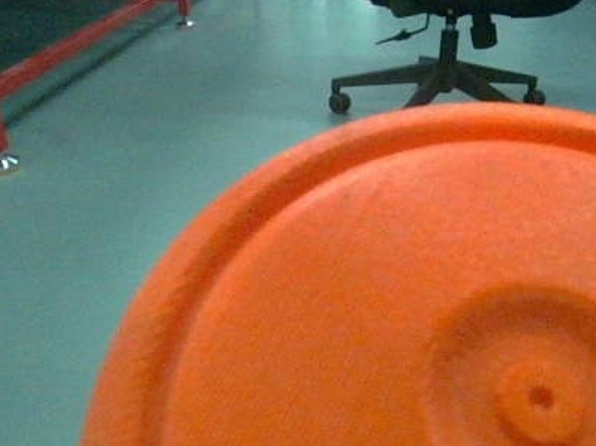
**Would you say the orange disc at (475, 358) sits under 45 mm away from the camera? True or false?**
False.

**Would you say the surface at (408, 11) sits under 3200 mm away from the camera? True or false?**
True.

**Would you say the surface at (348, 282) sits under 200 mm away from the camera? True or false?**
True.

